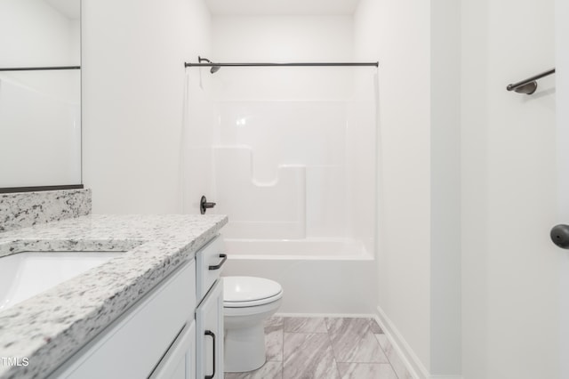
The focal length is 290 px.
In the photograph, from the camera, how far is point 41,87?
0.93 metres

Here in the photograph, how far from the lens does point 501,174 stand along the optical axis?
3.54 ft

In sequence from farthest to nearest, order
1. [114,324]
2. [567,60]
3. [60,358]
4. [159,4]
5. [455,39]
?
[159,4] → [455,39] → [567,60] → [114,324] → [60,358]

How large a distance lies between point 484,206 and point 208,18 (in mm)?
3014

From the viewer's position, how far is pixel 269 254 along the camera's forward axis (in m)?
2.70

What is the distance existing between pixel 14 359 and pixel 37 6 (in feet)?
3.70

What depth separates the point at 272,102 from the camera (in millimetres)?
2908

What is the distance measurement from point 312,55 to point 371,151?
1450 mm

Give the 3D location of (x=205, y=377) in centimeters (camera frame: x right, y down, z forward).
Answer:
(-23, 56, 87)

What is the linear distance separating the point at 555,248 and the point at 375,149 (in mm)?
1453

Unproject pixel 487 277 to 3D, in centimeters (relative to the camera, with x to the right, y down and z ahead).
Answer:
(81, 35, 117)

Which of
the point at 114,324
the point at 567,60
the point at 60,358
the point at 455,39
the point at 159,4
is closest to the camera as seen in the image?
the point at 60,358

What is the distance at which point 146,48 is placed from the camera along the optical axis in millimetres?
1571

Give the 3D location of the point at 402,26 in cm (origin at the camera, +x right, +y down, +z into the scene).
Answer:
(69, -95, 169)

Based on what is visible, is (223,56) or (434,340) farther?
(223,56)

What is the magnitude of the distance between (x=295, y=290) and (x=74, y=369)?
2.01 metres

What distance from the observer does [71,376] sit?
1.06 feet

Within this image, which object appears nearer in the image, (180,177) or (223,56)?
(180,177)

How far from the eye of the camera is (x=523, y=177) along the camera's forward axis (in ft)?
3.23

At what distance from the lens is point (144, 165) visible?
1563 millimetres

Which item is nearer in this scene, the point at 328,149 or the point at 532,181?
the point at 532,181

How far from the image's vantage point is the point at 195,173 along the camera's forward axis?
2.36 m

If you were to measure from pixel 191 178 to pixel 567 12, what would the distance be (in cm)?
214
